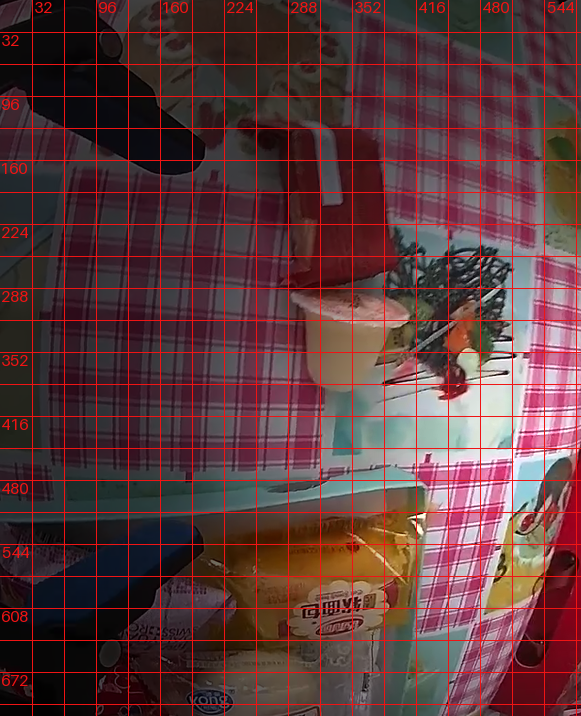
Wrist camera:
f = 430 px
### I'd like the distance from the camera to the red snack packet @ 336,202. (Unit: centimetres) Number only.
16.3

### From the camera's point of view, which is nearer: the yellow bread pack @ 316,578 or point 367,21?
yellow bread pack @ 316,578

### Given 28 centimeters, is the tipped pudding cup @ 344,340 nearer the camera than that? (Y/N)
Y.

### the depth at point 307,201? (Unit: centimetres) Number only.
16.0

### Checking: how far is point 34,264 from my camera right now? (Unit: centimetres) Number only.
14.8

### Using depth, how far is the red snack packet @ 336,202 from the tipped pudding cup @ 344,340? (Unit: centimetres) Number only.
5.6

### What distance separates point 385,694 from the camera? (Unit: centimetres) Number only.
21.1

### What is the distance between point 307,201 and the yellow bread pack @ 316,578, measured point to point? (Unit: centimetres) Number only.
15.1

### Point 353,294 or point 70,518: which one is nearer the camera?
point 70,518

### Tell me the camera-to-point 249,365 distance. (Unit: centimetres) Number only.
18.4

